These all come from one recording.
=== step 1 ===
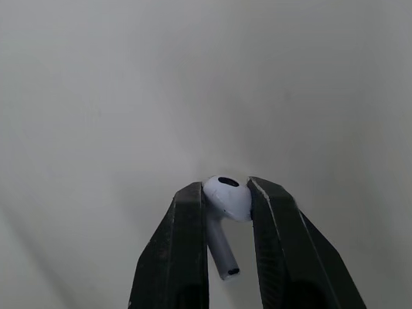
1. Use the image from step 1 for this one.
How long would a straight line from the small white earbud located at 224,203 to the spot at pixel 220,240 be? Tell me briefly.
About 11 millimeters, straight-line.
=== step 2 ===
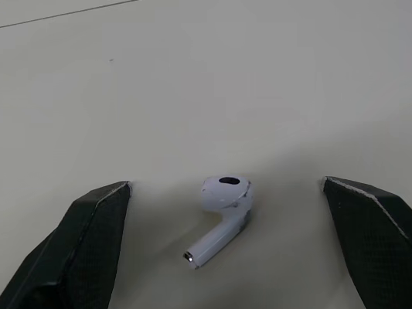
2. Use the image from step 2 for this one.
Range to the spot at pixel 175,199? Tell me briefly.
Estimated at 99 millimeters.
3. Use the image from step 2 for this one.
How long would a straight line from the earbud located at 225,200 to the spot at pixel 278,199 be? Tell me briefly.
About 19 millimeters.
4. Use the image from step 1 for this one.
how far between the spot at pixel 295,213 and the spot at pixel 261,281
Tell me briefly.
Roughly 21 millimeters in a straight line.
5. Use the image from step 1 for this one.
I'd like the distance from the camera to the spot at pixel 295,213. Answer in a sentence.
I'd say 74 millimeters.
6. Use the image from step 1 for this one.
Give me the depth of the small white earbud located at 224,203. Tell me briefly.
Depth: 89 millimeters.
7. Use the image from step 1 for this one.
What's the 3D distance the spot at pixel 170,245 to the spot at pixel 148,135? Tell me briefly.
49 millimeters or so.
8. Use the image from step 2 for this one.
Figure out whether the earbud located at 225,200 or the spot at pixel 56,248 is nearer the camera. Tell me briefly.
Closer: the spot at pixel 56,248
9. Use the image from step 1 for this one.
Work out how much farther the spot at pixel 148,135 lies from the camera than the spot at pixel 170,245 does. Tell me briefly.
Roughly 39 millimeters.
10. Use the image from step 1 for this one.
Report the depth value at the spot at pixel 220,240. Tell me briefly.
Close to 89 millimeters.
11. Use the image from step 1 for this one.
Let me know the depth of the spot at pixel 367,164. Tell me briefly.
94 millimeters or so.
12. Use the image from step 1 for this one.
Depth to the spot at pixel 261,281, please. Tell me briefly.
78 millimeters from the camera.
